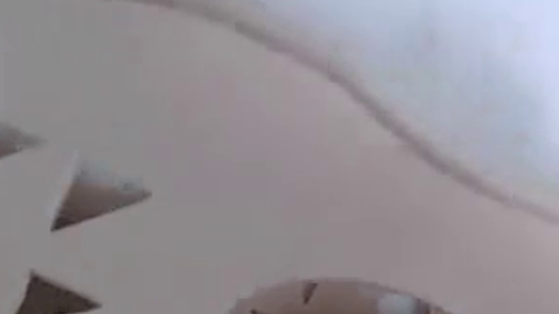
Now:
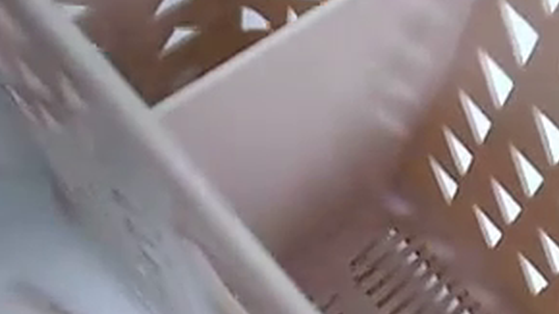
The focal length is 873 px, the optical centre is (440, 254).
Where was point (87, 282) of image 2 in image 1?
out of view
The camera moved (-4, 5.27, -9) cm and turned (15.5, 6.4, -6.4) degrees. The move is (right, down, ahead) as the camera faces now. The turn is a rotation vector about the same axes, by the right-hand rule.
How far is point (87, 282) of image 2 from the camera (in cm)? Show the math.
In image 1: out of view, so can't triangulate
Estimated depth: about 25.1 cm
